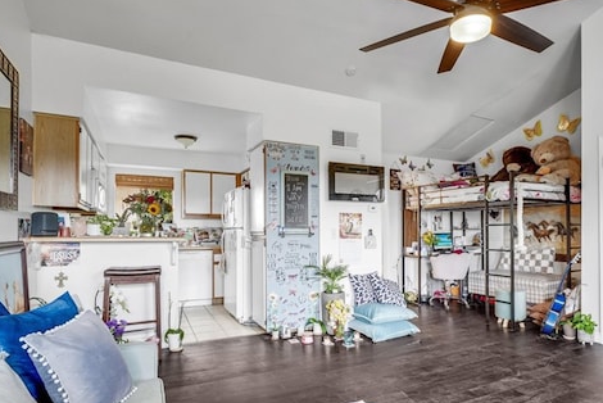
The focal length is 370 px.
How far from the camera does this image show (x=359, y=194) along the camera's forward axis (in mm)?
4688

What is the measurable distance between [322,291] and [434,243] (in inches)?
99.0

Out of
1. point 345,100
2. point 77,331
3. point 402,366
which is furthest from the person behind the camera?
point 345,100

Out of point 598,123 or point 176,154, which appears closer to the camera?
point 598,123

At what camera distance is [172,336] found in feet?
12.3

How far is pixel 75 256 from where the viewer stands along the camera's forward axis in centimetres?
358

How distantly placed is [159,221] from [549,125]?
5689 mm

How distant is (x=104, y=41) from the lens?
376 cm

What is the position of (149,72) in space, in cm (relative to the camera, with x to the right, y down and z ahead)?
(-148, -126, 397)

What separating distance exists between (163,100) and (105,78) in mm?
515

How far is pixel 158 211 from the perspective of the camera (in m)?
4.22

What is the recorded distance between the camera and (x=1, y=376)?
109 centimetres

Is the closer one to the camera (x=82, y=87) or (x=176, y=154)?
(x=82, y=87)

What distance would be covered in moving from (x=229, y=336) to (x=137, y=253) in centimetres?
136

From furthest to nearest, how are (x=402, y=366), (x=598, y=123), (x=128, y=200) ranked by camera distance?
(x=128, y=200)
(x=598, y=123)
(x=402, y=366)

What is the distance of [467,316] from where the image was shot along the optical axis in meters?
4.83

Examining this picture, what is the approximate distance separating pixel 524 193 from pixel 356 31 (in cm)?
268

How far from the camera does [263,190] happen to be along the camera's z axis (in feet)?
14.3

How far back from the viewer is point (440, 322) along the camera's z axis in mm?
4542

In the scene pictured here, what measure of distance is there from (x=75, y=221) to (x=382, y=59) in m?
3.54

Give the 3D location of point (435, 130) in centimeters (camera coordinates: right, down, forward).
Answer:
(206, -108, 564)

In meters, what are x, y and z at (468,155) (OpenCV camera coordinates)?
(3.07, -0.82, 6.63)

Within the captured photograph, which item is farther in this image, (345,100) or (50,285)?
(345,100)
